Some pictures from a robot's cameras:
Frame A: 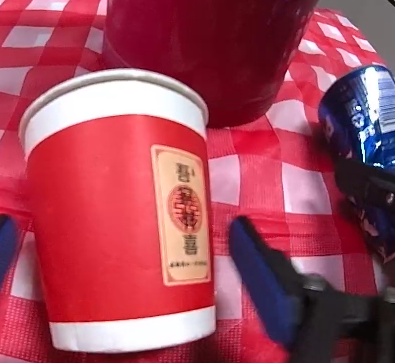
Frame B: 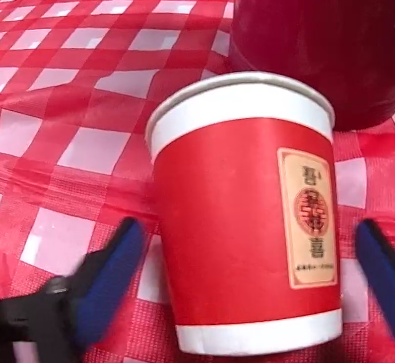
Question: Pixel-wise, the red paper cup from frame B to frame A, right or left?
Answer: Left

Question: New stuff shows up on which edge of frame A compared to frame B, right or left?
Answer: Right

